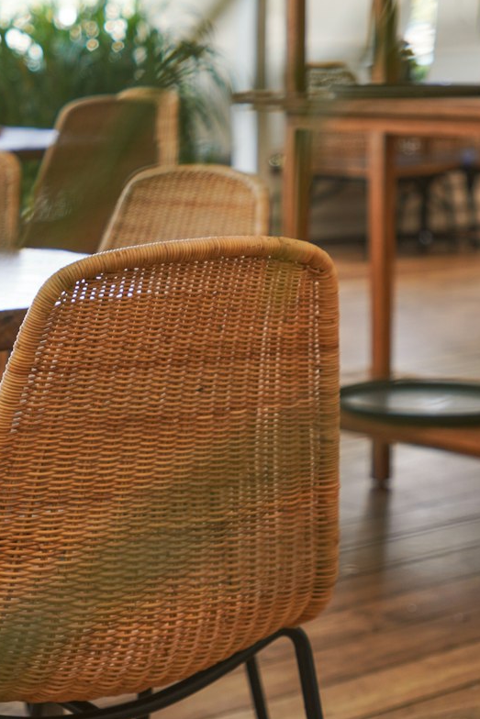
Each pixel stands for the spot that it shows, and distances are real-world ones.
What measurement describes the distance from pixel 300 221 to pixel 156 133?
5cm

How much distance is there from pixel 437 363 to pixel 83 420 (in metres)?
3.39

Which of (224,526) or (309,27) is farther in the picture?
(224,526)

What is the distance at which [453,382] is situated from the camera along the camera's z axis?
2.99 m

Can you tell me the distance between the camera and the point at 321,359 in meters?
1.10

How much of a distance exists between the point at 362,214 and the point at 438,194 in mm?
737

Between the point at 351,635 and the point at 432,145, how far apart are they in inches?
180

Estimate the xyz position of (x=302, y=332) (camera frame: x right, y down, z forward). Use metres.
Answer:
(0.04, -0.02, 1.09)

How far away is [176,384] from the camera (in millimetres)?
1010

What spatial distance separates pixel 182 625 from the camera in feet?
3.56

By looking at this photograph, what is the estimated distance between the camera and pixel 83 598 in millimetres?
1015

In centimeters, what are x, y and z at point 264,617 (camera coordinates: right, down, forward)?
(2, 19, 114)

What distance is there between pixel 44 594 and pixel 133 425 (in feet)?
0.41

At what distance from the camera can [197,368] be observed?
40.0 inches

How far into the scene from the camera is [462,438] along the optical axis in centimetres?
263

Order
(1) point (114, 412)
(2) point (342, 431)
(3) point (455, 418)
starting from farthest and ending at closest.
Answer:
(2) point (342, 431) > (3) point (455, 418) > (1) point (114, 412)

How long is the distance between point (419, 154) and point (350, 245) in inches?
25.0

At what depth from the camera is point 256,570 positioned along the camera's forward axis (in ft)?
3.64

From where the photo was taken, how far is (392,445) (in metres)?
3.33

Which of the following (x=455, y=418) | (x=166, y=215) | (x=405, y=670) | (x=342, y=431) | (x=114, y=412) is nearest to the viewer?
(x=114, y=412)

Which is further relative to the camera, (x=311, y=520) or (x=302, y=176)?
(x=311, y=520)

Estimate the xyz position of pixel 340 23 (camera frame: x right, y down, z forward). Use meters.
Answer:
(0.02, -0.05, 0.23)
